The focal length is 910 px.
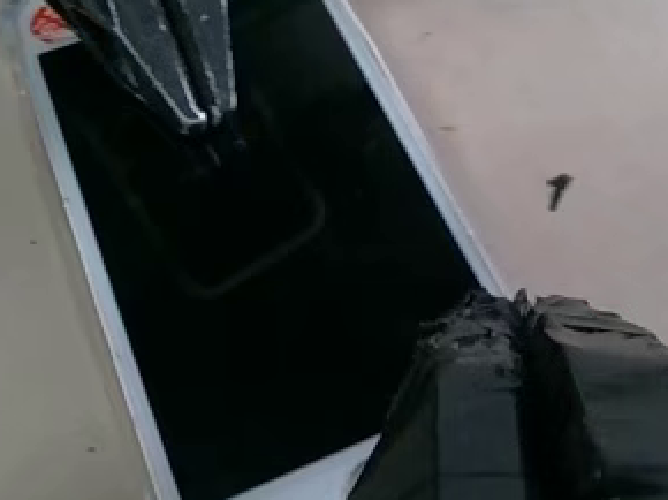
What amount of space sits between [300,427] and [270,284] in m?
0.024

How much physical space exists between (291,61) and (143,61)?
0.137ft

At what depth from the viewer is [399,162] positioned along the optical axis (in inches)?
6.22

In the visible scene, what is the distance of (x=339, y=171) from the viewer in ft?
0.511

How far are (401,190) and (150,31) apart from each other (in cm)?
4.9

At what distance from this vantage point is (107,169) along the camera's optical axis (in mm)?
157

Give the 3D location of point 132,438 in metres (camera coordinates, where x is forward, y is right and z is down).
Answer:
(0.140, -0.030, 0.029)

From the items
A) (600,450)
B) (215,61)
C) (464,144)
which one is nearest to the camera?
(600,450)

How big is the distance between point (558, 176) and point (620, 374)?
0.302ft

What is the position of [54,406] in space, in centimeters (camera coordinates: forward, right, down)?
(14.4, -4.3, 2.4)

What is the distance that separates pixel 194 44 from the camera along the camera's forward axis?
0.442ft

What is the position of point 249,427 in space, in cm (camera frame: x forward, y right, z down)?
(13.5, -1.2, 2.6)

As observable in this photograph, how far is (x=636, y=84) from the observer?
0.551 feet

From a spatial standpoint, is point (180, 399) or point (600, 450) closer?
point (600, 450)

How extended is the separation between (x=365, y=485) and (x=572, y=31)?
0.127m

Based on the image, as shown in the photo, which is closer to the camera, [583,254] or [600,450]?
[600,450]

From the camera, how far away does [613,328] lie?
83 mm

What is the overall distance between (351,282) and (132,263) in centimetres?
3.5

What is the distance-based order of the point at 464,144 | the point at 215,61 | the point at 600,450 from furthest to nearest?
the point at 464,144 → the point at 215,61 → the point at 600,450

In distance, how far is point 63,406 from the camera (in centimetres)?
14.4

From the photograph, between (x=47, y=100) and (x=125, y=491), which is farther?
(x=47, y=100)

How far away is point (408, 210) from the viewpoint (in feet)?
0.501

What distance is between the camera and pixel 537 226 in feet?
0.505
